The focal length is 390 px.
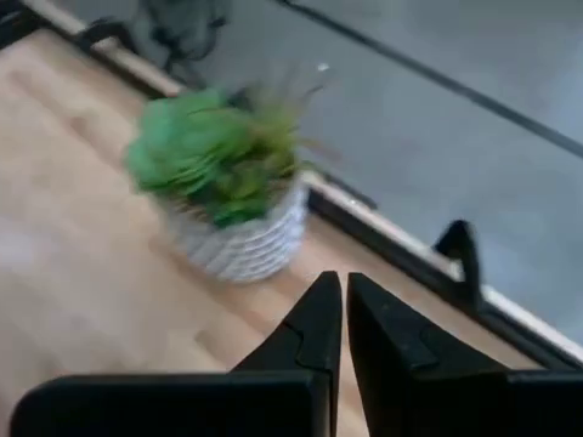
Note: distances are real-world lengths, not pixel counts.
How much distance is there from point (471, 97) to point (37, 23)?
159.7 cm

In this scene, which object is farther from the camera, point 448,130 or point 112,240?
point 448,130

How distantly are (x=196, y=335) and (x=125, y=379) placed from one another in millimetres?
366

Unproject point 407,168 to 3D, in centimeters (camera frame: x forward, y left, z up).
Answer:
(148.7, -44.4, 19.3)

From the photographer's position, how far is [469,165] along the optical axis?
1488mm

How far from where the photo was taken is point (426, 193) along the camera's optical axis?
4.680 feet

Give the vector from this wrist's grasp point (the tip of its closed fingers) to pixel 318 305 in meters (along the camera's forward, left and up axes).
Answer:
(-0.027, 0.010, 0.001)

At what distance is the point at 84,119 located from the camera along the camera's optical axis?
518mm

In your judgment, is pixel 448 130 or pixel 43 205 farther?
pixel 448 130

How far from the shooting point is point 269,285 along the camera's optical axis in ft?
1.32

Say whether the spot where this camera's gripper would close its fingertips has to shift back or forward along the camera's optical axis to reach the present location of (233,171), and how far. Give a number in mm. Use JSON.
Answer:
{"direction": "forward", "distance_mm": 188}

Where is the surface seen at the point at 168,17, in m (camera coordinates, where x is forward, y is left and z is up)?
(1.524, 0.471, 0.770)

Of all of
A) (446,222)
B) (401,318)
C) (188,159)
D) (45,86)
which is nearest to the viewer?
(401,318)

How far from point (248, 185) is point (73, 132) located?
13.01 inches

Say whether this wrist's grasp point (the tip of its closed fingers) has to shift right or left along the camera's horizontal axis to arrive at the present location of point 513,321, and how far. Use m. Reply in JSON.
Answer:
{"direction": "right", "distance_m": 0.194}

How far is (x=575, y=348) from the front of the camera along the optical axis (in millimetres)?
349

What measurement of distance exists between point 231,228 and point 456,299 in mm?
232

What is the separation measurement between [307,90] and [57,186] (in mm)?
1376

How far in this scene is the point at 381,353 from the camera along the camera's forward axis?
7.1 cm

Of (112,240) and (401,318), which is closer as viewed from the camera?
(401,318)

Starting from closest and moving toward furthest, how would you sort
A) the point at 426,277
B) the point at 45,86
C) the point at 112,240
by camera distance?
the point at 426,277 < the point at 112,240 < the point at 45,86

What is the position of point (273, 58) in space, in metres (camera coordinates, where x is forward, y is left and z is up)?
(1.809, 0.079, 0.733)

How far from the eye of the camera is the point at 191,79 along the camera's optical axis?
5.715 feet

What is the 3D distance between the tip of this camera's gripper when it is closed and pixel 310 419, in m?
0.07

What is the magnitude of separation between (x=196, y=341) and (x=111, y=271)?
4.73 inches

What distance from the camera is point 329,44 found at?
1856mm

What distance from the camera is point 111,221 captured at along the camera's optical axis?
444mm
